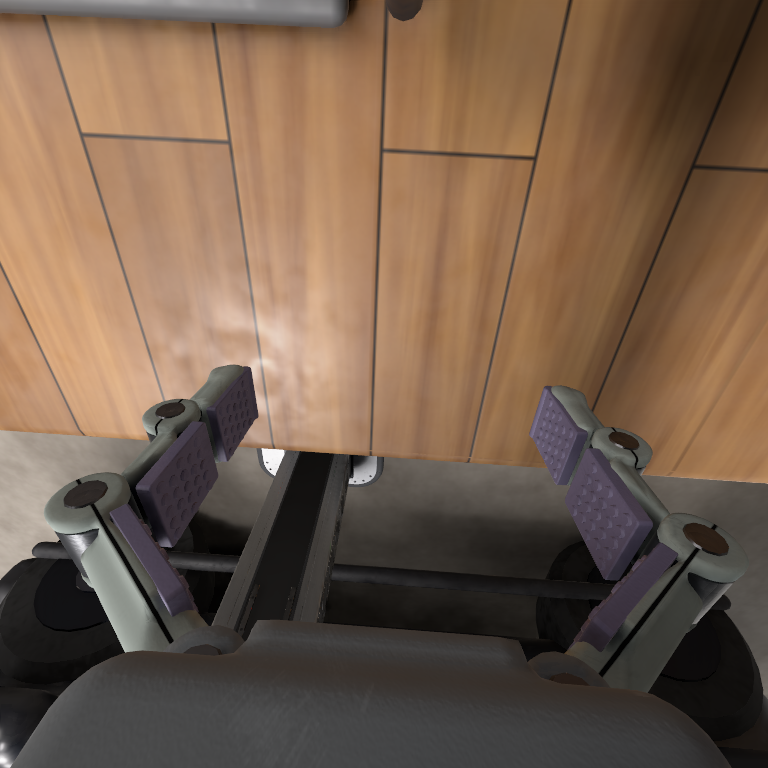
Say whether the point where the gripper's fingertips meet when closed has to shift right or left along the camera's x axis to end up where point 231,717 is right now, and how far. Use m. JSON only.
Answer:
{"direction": "left", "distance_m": 0.020}

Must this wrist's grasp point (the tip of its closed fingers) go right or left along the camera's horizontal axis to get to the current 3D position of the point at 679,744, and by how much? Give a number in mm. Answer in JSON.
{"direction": "right", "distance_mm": 27}

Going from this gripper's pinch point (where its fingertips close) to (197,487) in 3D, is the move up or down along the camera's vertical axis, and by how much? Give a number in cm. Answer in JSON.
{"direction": "down", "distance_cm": 2.3}

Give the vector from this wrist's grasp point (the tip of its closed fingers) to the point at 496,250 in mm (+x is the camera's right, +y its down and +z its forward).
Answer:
(78, -103, 126)

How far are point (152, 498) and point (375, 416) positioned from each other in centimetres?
26.6

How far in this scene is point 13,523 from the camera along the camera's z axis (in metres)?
1.847

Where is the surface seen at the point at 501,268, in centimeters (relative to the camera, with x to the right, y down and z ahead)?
(8.7, -8.6, 27.3)

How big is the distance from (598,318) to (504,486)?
4.555 feet

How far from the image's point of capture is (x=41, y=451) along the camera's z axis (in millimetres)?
1579

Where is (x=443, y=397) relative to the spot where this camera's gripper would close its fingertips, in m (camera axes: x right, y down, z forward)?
(0.050, 0.006, 0.193)

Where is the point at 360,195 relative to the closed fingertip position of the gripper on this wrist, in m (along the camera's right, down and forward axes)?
(-0.020, -0.136, 0.113)

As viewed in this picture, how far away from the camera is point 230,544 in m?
1.844

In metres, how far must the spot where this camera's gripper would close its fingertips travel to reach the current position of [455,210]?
0.176

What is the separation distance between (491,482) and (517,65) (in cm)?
149.9

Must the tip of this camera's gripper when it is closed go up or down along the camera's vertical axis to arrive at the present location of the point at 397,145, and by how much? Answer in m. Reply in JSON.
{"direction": "up", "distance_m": 0.160}

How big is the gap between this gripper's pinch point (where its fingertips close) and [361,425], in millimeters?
218

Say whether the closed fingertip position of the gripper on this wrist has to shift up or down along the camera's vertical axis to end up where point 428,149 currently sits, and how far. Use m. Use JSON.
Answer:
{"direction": "up", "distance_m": 0.158}

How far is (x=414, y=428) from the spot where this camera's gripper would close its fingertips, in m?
0.217

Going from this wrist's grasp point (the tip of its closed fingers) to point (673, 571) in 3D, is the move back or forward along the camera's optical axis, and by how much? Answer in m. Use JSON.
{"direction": "back", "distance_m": 0.068}

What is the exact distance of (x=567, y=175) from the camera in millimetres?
240
